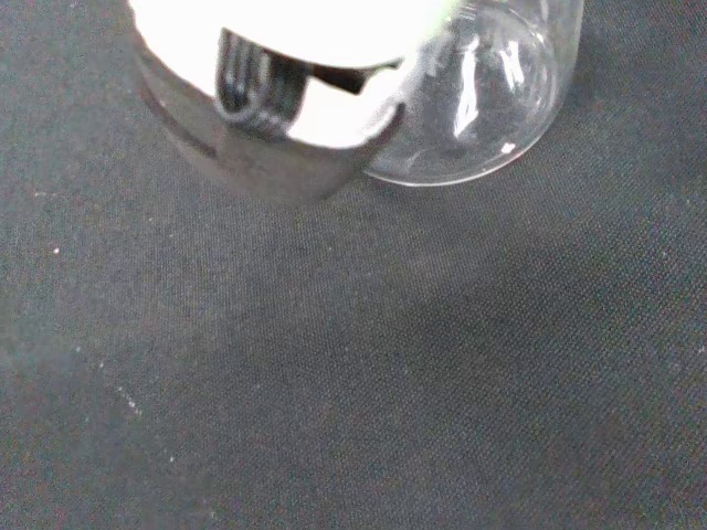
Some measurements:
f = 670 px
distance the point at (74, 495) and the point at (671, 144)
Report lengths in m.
Around 0.146 metres.
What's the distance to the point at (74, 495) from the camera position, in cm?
14.0 centimetres from the camera.
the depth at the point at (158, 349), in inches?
It's about 5.9 inches away.
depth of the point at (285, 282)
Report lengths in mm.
152 millimetres, roughly.
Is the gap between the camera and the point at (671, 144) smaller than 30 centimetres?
yes
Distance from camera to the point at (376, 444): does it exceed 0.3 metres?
no
